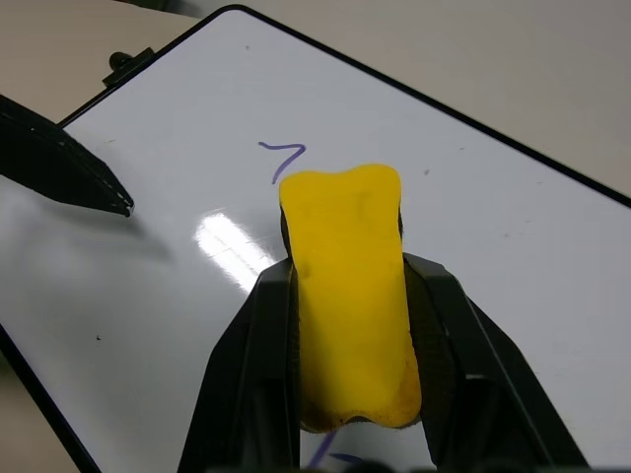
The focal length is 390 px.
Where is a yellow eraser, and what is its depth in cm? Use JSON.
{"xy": [358, 359], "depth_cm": 8.7}
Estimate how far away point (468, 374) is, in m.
0.062
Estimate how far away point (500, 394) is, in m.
0.061
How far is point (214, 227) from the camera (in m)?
0.159
